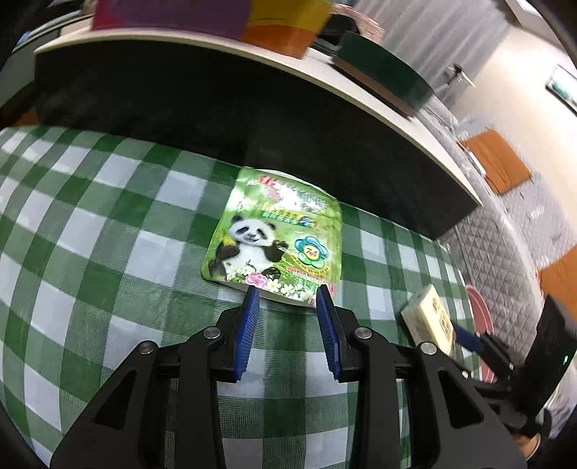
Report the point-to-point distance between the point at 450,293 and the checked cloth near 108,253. 0.373 metres
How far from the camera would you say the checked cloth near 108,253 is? 0.103 metres
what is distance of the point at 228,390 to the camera 0.097 metres
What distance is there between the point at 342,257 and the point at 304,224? 0.044 metres
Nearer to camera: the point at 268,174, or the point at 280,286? the point at 280,286
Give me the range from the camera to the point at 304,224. 0.172 metres
